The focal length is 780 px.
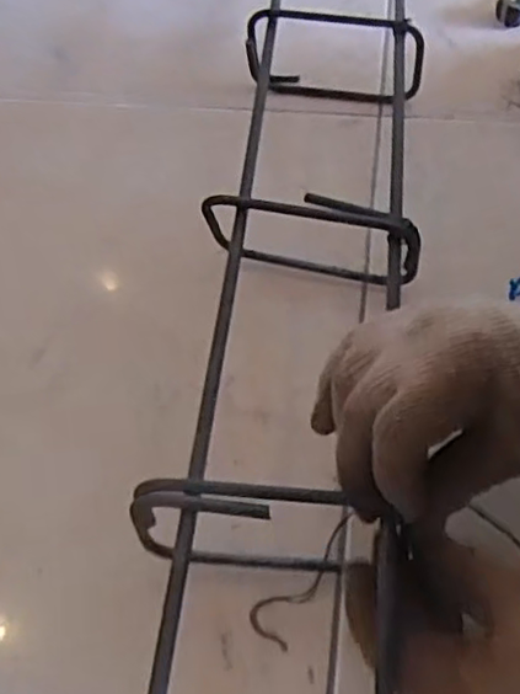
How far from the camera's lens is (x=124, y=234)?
60.6cm

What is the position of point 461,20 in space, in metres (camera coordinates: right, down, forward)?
(0.190, -0.306, 0.692)

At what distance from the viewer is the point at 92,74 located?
26.86 inches

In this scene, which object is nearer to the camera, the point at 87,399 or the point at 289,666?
the point at 289,666

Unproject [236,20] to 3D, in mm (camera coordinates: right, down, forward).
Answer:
(-23, -317, 722)

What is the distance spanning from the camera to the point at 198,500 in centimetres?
39.4

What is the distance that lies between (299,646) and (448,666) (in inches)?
3.90

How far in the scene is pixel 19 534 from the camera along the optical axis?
0.487m

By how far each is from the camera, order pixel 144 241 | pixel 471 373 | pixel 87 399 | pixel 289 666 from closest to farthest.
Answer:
pixel 471 373
pixel 289 666
pixel 87 399
pixel 144 241

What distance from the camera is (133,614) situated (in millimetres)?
457

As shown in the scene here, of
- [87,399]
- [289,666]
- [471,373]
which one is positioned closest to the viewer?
[471,373]

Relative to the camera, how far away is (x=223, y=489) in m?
0.397

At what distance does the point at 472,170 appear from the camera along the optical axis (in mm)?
597

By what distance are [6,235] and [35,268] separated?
4.4 centimetres

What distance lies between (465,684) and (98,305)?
1.132 feet

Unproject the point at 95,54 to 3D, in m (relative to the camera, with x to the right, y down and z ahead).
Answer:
(-0.153, -0.271, 0.696)

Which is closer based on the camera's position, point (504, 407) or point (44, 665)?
point (504, 407)

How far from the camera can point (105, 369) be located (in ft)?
1.791

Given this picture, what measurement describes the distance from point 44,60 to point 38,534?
43.8cm

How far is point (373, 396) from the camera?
1.222ft

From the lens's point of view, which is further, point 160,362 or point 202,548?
point 160,362

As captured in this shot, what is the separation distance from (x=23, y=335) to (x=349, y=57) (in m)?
0.359

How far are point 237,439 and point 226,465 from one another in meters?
0.017
